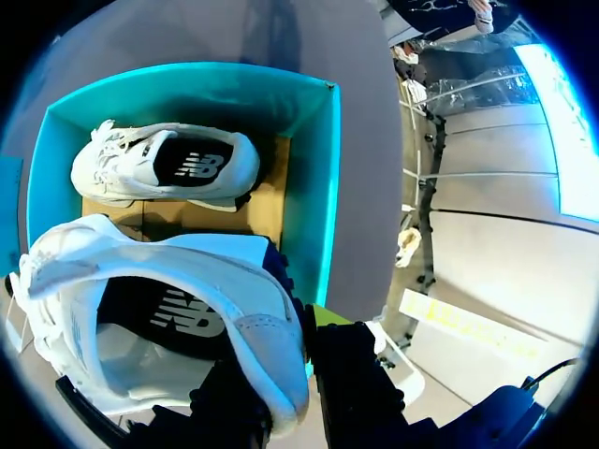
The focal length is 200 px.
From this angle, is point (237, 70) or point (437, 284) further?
point (437, 284)

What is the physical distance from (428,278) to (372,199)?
1.61 meters

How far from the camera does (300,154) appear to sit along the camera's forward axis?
0.23 meters

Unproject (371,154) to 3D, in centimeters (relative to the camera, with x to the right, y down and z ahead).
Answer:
(13.3, -13.5, 32.5)

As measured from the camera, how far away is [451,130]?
1.24m

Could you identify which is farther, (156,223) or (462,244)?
(462,244)

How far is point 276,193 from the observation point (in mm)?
277

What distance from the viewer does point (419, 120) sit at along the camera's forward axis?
4.362 ft

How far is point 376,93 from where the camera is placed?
0.32 m

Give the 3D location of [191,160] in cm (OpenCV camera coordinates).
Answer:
(-12.5, -8.1, 19.9)

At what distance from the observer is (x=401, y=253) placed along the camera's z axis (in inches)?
47.48

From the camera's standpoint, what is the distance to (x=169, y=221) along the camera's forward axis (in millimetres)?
235

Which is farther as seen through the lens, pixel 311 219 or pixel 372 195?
pixel 372 195

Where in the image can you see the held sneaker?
(168,310)

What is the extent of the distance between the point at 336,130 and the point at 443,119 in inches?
79.51

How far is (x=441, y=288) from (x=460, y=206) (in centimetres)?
71.7

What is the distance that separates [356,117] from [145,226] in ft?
1.28

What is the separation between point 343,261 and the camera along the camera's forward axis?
0.33 meters
